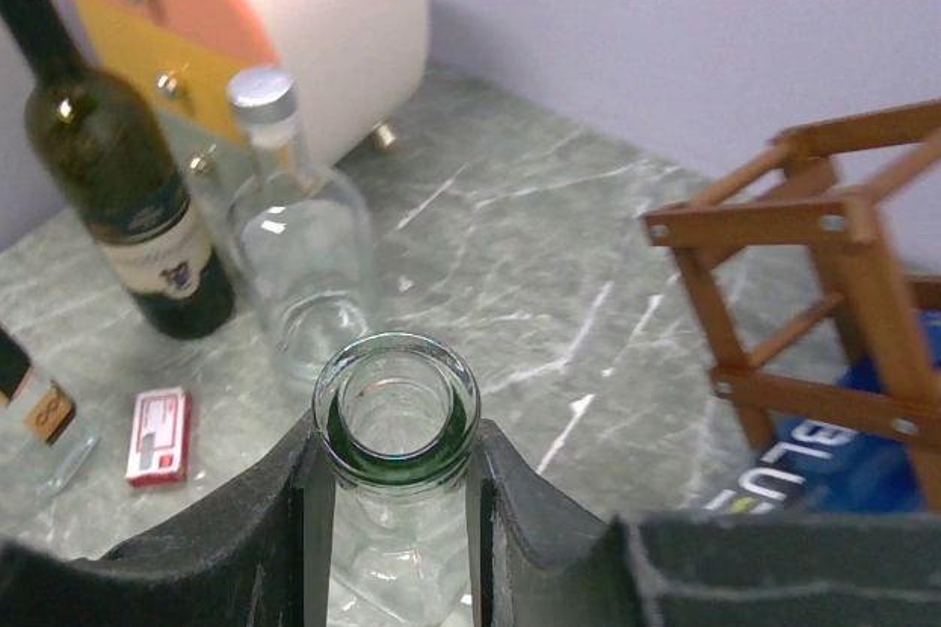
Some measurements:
A straight line from the bottle @ (98, 142) to the silver cap @ (263, 94) would be 122 millimeters long.
Measured across, the silver cap comes to 32 millimeters.
Measured from the camera, the closer of the bottle @ (98, 142) and the silver cap is the silver cap.
